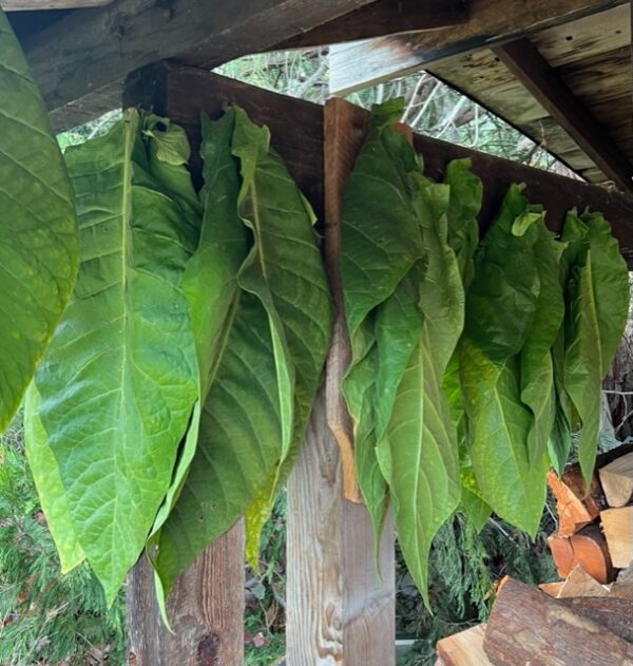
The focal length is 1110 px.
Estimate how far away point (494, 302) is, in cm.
133.5
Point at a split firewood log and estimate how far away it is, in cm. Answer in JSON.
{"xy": [618, 534], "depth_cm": 223.0}
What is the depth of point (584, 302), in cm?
145.1
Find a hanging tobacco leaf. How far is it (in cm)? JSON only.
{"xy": [250, 349], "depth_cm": 115.8}
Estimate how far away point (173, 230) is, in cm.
114.1
